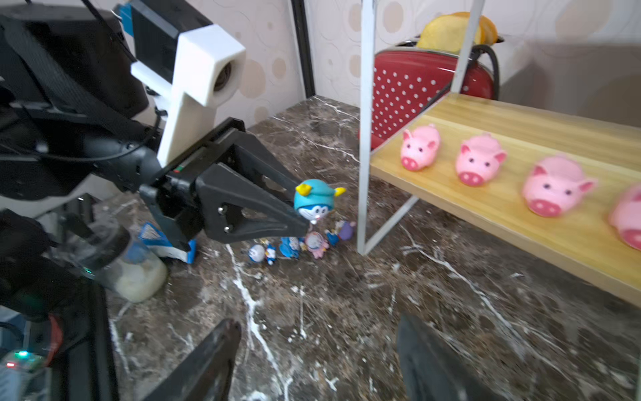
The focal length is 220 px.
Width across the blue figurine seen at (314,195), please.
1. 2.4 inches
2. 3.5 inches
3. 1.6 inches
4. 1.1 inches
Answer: 4
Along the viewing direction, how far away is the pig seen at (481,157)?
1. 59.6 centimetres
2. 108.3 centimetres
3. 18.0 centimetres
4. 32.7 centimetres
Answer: 3
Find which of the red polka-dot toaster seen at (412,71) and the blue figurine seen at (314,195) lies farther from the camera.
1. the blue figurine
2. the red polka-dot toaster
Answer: 2
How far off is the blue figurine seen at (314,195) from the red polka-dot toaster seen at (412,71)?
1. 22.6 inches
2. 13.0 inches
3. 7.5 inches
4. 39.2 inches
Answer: 2
